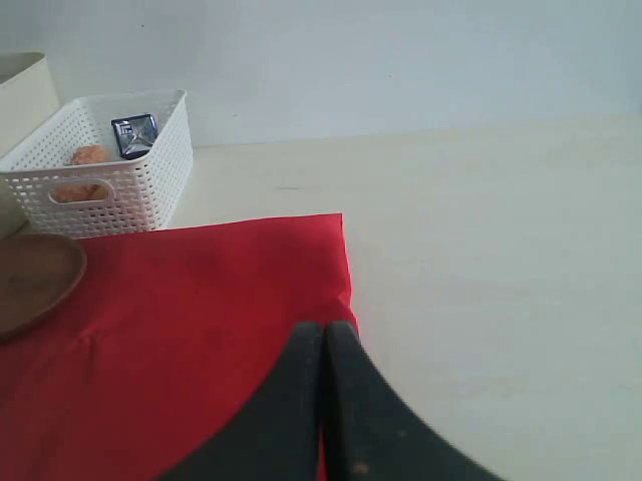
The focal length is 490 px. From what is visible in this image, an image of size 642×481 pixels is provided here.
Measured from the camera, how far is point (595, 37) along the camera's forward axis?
24.05 inches

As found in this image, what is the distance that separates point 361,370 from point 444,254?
36.9 cm

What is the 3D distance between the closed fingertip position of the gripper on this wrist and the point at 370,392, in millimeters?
37

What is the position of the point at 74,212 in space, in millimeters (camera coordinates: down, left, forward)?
(-7, 234, 478)

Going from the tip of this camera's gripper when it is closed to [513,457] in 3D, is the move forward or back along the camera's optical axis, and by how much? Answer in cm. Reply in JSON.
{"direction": "forward", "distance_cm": 16.3}

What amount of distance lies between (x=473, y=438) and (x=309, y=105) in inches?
18.63

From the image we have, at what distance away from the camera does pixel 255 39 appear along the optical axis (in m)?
0.612

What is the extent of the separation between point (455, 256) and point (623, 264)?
134mm

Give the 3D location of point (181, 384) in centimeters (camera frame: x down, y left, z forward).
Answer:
(11.1, 9.3, 33.6)

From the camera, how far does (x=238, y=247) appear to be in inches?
17.48

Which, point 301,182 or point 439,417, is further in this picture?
point 301,182

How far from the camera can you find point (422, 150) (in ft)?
2.064

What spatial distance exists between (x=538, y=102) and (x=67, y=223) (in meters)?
0.584

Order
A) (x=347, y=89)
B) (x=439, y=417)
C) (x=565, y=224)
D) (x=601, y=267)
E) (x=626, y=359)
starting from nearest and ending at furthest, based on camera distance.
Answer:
(x=439, y=417), (x=626, y=359), (x=601, y=267), (x=565, y=224), (x=347, y=89)

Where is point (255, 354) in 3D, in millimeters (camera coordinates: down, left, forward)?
(96, 45, 354)

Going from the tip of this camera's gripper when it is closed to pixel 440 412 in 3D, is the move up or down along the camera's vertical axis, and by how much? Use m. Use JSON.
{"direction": "down", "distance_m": 0.086}

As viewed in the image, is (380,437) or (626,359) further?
(626,359)

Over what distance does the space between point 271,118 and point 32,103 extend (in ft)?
0.914

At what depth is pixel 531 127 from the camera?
0.661m

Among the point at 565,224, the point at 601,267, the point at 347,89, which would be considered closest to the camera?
the point at 601,267

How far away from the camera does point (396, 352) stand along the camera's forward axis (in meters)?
0.352

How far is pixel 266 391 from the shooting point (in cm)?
8.4

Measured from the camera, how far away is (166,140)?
0.518 metres

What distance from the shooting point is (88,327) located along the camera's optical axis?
0.386 meters

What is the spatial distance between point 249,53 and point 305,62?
0.233 feet

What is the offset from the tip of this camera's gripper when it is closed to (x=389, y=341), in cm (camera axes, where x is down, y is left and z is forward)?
(5.5, -5.0, 24.1)
